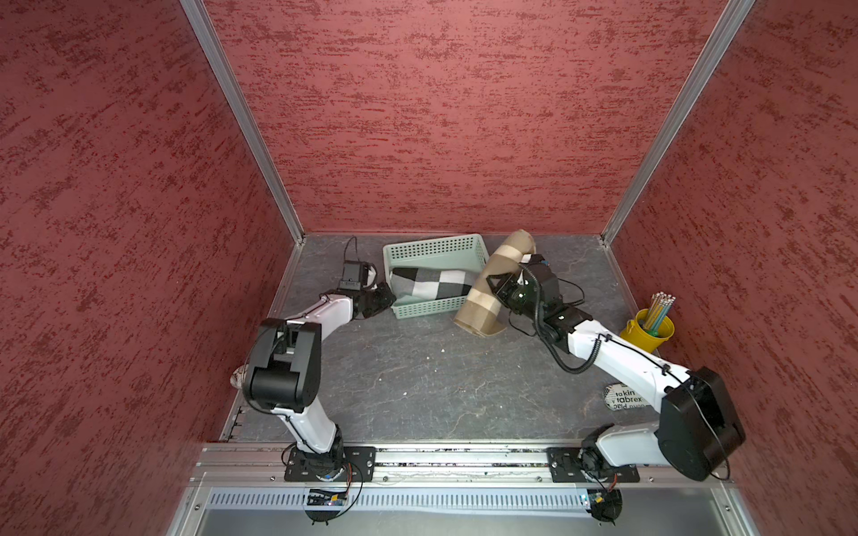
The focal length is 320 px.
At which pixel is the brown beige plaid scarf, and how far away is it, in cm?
(480, 313), 78.3 cm
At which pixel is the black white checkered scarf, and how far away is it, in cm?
(409, 285), 101.0 cm
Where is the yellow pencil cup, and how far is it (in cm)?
(633, 332), 89.1 cm
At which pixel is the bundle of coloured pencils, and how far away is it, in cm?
(662, 302), 84.4 cm
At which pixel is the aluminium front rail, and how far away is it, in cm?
(461, 483), 74.0 cm
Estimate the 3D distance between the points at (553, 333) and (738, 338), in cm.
47.3
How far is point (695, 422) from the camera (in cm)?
42.1
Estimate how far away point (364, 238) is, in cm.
122.3
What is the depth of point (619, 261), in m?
1.215
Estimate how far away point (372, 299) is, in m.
0.833
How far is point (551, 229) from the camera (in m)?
1.250
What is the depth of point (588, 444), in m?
0.671
